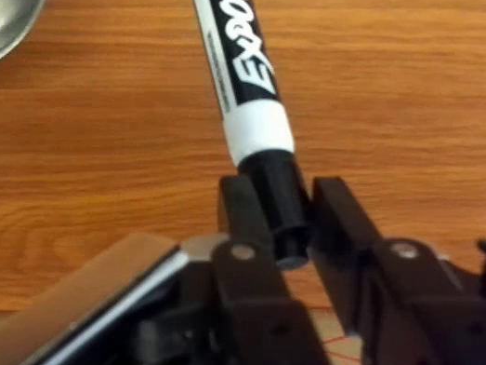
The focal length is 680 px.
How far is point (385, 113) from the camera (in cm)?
36.3
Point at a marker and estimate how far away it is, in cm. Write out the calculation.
Location: (258, 133)
Endpoints: (216, 90), (274, 74)
Size in the image = sqrt((274 - 216)^2 + (90 - 74)^2) = 60 px
Physical size: about 1.6 cm
Depth = focal length * physical size / size in the image = 680 * 1.6 / 60 = 18.1 cm
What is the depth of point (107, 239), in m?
0.375
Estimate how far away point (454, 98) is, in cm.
36.3
